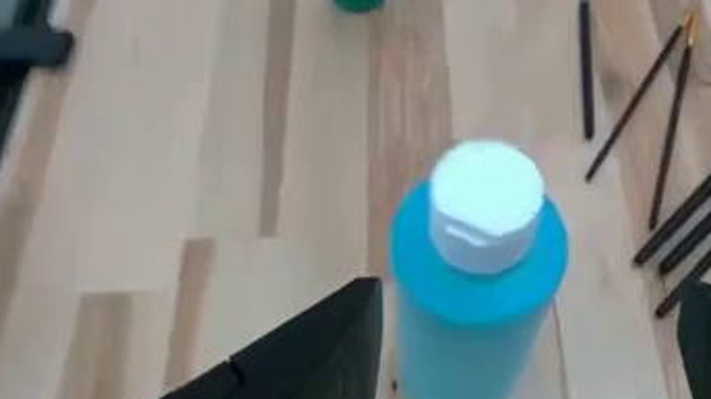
Q: From the camera's point of view, is the surface at 625,356 or the surface at 207,158 farther away?
A: the surface at 207,158
Q: Could you estimate how far the surface at 284,81 is from the camera?
A: 393 millimetres
Q: Which is more close to camera, the surface at 145,356 or the surface at 399,102?
A: the surface at 145,356
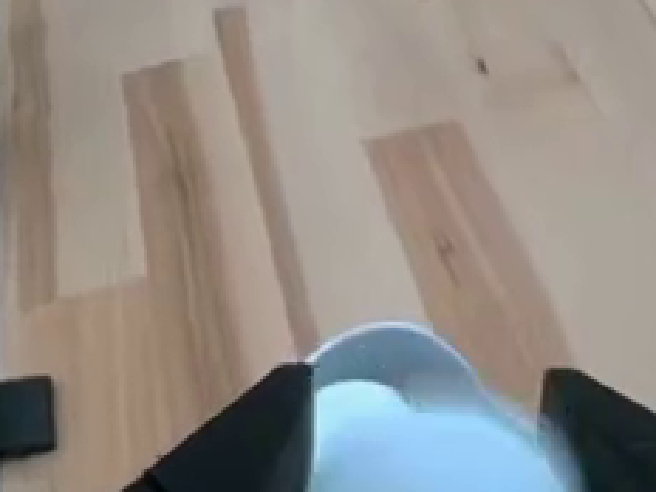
Q: From the camera's point of view, is the surface at 306,318 or the surface at 637,69 farther away?
A: the surface at 637,69
Q: Could you estimate how far the surface at 326,97 is from the camera?
A: 373 millimetres
Q: Which is more close to camera, the surface at 207,63 or the surface at 247,442?
A: the surface at 247,442
